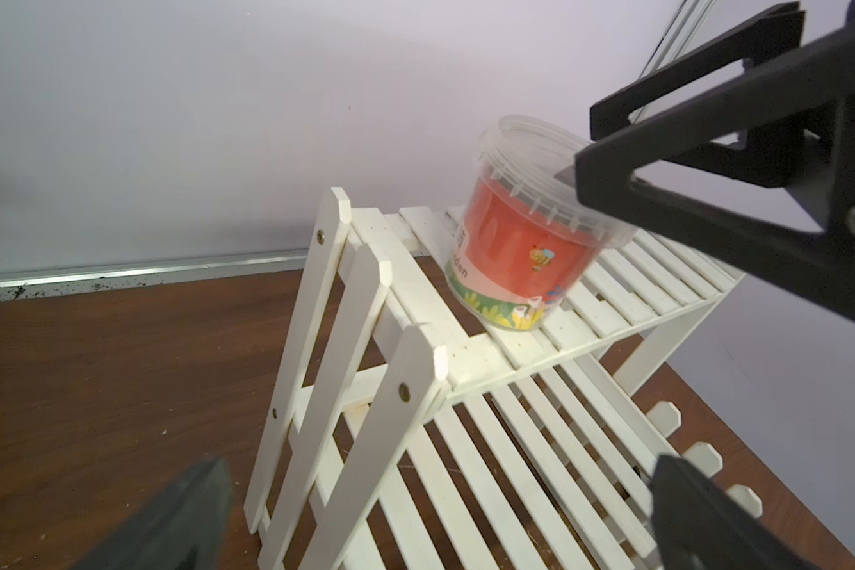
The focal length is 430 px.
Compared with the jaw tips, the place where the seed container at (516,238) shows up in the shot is higher.
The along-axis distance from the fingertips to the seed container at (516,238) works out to 0.070 m.
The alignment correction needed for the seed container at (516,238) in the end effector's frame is 0.031 m right and 0.015 m up.
